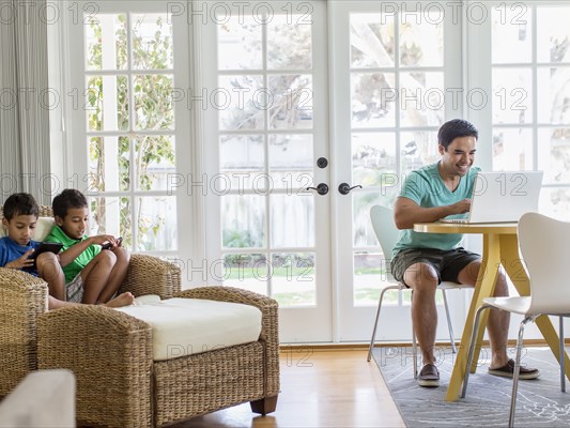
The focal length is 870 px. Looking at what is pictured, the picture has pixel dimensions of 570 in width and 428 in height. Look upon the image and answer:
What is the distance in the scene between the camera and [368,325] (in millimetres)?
4730

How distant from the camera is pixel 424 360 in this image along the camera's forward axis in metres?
3.88

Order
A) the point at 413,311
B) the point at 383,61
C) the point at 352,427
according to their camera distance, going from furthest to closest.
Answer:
the point at 383,61 → the point at 413,311 → the point at 352,427

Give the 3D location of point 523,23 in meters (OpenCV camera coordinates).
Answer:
(1.28, -1.02, 4.66)

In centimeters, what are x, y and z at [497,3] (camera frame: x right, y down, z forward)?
(114, -113, 466)

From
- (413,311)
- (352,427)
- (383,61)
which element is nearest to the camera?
(352,427)

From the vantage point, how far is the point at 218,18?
4640 mm

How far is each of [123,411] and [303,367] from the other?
1538 mm

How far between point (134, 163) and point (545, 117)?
7.28 feet

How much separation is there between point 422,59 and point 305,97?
2.19ft

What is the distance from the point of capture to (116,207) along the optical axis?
4.58 meters

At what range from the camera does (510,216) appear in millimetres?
3566

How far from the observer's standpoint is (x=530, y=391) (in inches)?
144

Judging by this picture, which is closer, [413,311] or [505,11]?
[413,311]

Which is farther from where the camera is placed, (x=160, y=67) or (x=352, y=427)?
(x=160, y=67)

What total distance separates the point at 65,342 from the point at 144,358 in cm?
36

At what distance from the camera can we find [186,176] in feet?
15.1

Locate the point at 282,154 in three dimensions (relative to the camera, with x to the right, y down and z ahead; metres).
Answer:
(-0.01, -0.32, 4.65)

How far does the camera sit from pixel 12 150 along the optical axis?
4.35 meters

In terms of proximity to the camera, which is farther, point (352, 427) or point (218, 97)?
point (218, 97)

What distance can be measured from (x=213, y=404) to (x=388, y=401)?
2.68 feet

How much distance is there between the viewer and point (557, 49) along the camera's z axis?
4.66m

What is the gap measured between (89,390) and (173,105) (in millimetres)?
1998
